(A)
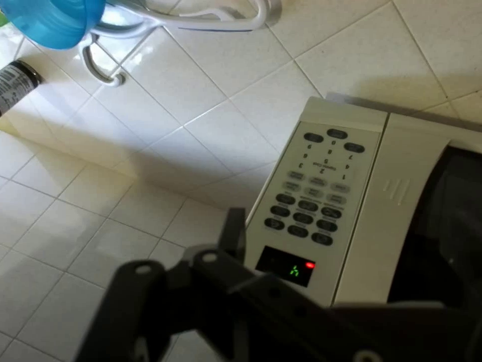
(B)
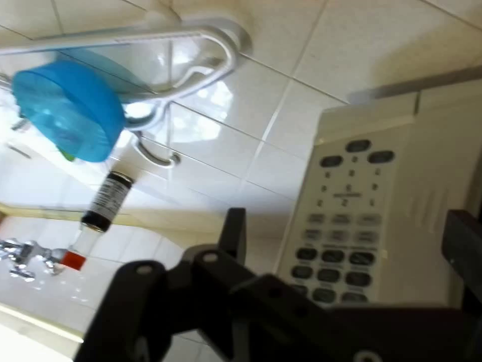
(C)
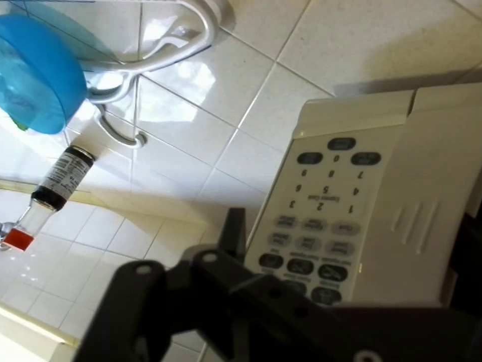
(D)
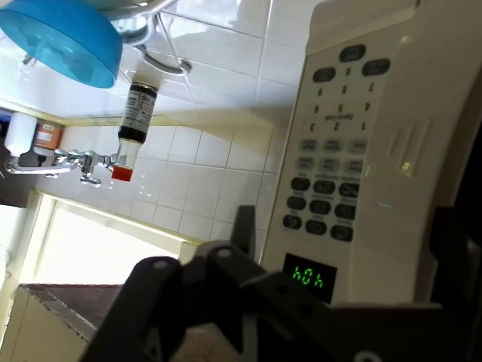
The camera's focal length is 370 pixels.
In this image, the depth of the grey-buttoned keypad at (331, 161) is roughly 21.2 cm.
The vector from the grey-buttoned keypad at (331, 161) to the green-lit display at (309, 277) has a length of 6.8 cm.
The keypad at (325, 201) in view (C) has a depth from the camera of 20.7 cm.
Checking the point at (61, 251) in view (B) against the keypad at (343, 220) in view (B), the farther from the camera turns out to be the point at (61, 251) in view (B).
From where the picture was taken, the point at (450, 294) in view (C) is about 13.7 cm away.
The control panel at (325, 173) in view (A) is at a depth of 29.7 cm.
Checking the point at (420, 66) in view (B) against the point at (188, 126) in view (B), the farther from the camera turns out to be the point at (188, 126) in view (B).
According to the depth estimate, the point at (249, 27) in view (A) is 34.2 cm from the camera.
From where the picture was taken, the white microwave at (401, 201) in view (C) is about 15.8 cm away.
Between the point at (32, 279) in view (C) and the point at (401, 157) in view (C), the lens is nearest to the point at (401, 157) in view (C).
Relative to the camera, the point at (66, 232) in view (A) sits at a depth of 66.6 cm.
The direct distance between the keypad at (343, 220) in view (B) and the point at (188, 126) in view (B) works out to 26.1 cm.
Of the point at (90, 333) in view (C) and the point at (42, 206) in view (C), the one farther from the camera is the point at (42, 206) in view (C).
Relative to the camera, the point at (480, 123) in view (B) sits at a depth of 19.2 cm.
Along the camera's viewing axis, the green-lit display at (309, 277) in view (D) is 20.7 cm out.
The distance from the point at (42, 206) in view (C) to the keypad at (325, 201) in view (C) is 50.5 cm.
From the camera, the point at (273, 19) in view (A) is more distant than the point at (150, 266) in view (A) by 23.0 cm.
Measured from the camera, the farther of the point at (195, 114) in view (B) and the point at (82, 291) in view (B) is the point at (82, 291) in view (B).
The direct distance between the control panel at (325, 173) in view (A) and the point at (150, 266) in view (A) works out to 21.2 cm.
